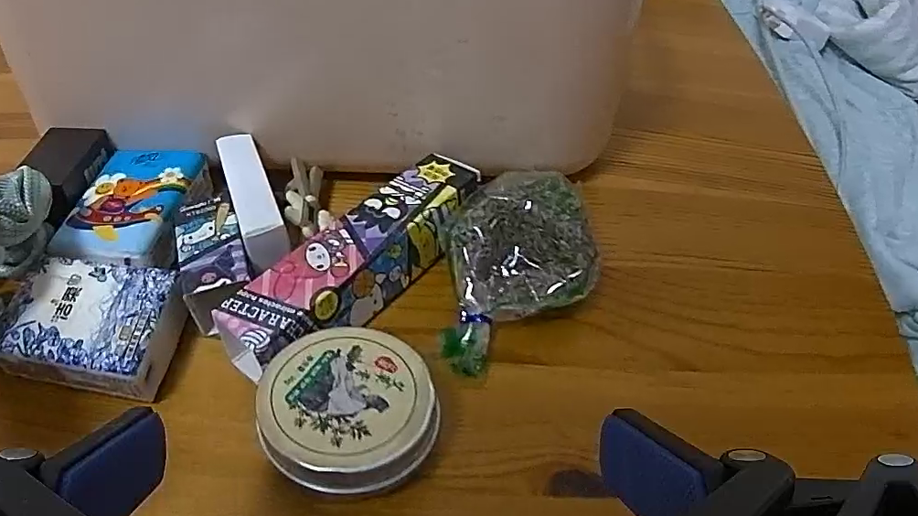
toward the colourful box at (354, 267), the camera-relative depth direction for the light blue cloth at (912, 188): closer
Which way the colourful box at (354, 267) moves to reach the light blue cloth at (912, 188), left or right in the image: right.
Left/right direction to push the round tin at (344, 399) to the light blue cloth at (912, 188): right.
In terms of distance from the viewer, the round tin at (344, 399) is, compared with the light blue cloth at (912, 188), closer.
